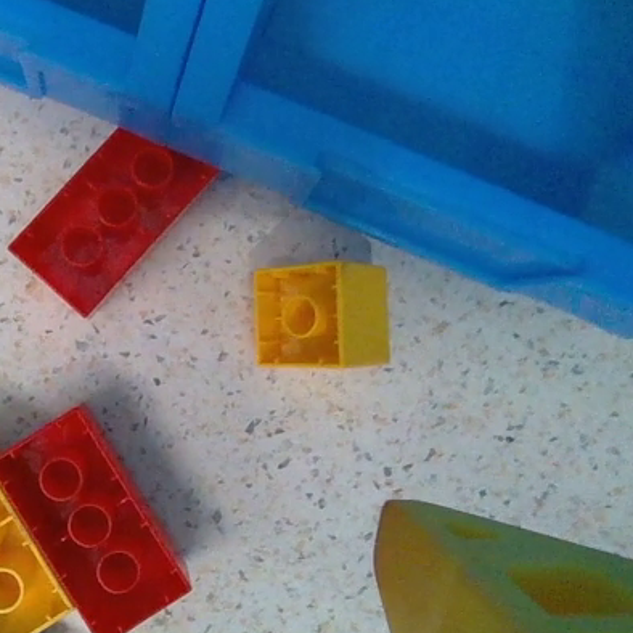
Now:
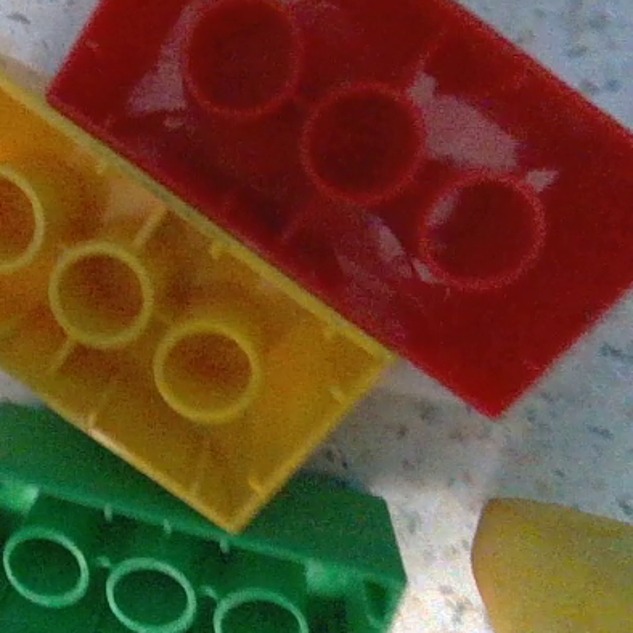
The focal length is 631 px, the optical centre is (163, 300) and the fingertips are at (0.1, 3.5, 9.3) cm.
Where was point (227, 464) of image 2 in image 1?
out of view
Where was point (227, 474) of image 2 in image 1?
out of view
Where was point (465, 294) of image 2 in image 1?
[110, 592]
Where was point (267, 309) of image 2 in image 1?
[36, 572]
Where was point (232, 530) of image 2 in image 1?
out of view
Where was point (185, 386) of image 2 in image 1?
out of view
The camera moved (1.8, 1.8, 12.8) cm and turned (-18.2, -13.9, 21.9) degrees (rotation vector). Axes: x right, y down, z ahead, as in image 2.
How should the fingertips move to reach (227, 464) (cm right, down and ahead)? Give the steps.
Match in image 1: out of view, so can't triangulate
Depth by eye: about 8.5 cm
Right of the camera = (x - centre x) * depth / focal length = (227 - 163) * 8.5 / 631 = 0.9 cm
Down from the camera = (y - centre y) * depth / focal length = (464 - 300) * 8.5 / 631 = 2.2 cm
Offset = (right, down, depth) - fingertips = (0.9, 2.2, 8.5) - (0.1, 3.5, 9.3) = (0.8, -1.3, -0.8) cm
Between the fingers? maybe
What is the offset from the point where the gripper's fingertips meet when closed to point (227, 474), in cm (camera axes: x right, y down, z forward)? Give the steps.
Match in image 1: out of view, so can't triangulate
Depth by eye: about 8.5 cm
Right of the camera = (x - centre x) * depth / focal length = (227 - 163) * 8.5 / 631 = 0.9 cm
Down from the camera = (y - centre y) * depth / focal length = (474 - 300) * 8.5 / 631 = 2.3 cm
Offset = (right, down, depth) - fingertips = (0.9, 2.3, 8.5) - (0.1, 3.5, 9.3) = (0.8, -1.2, -0.8) cm
Between the fingers? maybe
